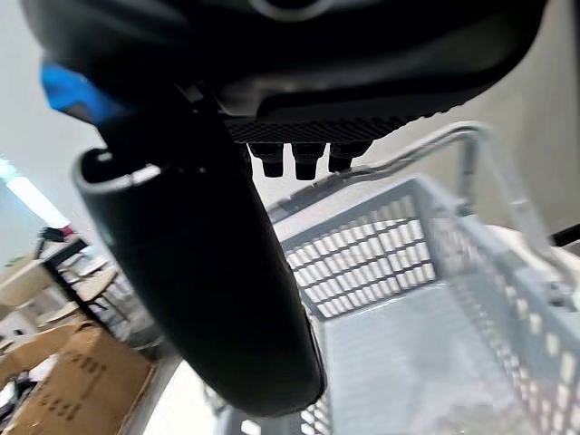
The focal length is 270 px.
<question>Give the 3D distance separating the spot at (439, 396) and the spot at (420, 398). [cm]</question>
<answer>2.2 cm.</answer>
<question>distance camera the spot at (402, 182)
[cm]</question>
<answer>32.8 cm.</answer>
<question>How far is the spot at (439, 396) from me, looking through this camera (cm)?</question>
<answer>32.2 cm.</answer>
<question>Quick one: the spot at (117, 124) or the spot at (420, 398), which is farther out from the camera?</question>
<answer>The spot at (420, 398).</answer>
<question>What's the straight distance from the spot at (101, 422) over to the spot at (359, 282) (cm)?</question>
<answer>118.3 cm.</answer>
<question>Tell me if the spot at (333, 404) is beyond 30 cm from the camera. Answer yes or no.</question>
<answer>Yes.</answer>
